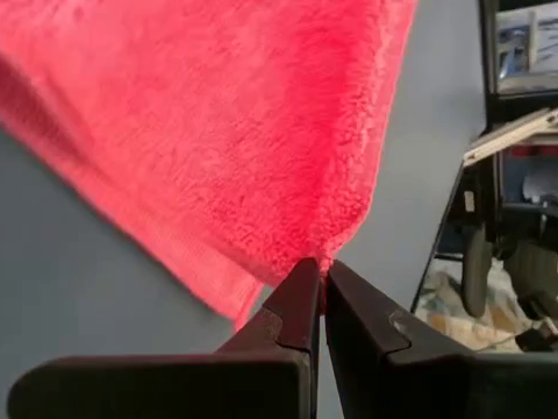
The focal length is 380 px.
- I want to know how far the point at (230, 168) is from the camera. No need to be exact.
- 146 millimetres.
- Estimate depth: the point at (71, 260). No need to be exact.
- 113 millimetres.
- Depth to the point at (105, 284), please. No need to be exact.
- 122 millimetres.
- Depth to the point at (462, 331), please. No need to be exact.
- 2011 millimetres.
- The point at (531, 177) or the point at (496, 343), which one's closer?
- The point at (496, 343).
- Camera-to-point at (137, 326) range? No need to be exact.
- 133 millimetres.
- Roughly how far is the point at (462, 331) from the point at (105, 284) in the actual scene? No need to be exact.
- 2254 millimetres.
